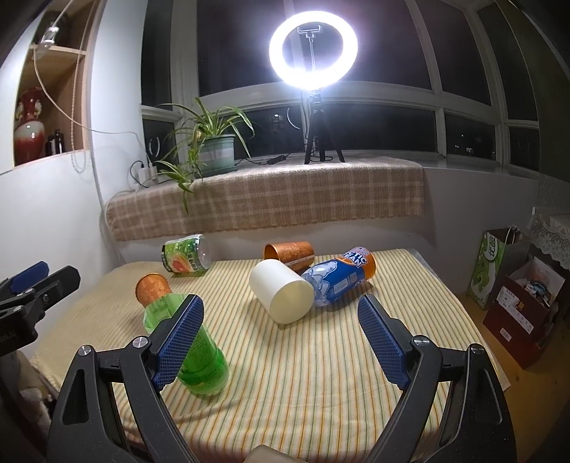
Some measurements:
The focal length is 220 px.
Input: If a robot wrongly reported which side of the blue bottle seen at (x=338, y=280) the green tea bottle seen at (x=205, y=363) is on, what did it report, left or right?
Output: right
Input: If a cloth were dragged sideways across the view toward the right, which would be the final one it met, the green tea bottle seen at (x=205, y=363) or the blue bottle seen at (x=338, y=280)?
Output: the blue bottle
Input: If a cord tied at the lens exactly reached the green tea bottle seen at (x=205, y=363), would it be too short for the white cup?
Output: yes
